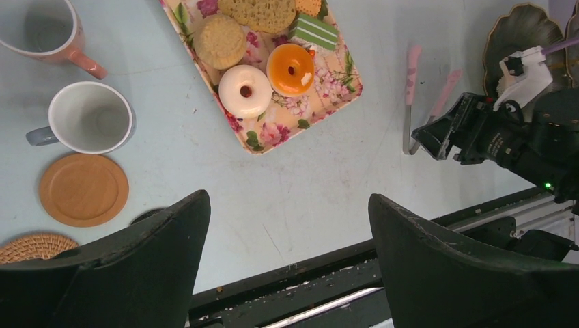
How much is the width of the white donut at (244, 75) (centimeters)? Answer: 6.6 centimeters
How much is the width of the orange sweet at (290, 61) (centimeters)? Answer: 6.6 centimeters
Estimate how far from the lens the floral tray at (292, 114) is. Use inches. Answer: 17.1 inches
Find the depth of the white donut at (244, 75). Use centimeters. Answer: 37.3 centimeters
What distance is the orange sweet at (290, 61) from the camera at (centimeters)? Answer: 39.2 centimeters
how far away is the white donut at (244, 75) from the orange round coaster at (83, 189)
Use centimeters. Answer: 23.6 centimeters
